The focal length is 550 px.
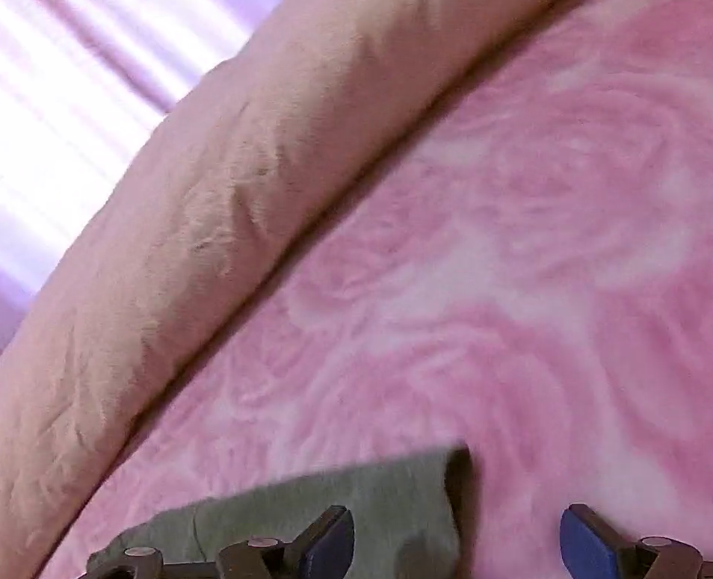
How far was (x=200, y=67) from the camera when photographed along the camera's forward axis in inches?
51.83

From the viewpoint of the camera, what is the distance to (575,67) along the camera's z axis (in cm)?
24.1

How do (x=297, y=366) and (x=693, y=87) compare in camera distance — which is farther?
(x=297, y=366)

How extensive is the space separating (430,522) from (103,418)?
318 millimetres

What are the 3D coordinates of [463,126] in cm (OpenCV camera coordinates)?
(5.3, -8.7, 28.1)

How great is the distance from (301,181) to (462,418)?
0.697 ft

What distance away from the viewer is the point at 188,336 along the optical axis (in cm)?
35.6

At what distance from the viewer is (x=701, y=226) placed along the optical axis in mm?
137

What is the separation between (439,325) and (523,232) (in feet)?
0.148

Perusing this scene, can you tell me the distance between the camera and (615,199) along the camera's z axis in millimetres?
168

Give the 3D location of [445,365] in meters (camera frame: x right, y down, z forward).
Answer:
(0.029, 0.025, 0.182)

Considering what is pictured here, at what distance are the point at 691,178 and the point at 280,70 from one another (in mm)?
247

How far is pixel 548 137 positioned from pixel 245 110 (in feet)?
0.618

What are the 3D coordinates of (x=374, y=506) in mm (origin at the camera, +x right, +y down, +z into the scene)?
(4, 61, 149)

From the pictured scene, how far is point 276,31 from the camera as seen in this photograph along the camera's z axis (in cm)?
34.0

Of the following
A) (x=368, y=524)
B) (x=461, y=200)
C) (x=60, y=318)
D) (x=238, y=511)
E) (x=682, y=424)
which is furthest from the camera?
(x=60, y=318)

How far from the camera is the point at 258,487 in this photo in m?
0.200

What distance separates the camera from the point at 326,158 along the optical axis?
13.07 inches

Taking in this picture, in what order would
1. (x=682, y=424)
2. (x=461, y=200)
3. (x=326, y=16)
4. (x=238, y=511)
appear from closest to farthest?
(x=682, y=424), (x=238, y=511), (x=461, y=200), (x=326, y=16)

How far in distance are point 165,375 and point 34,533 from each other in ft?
0.754

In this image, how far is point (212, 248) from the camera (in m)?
0.340

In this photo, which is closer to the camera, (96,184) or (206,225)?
(206,225)

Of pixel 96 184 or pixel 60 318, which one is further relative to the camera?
pixel 96 184
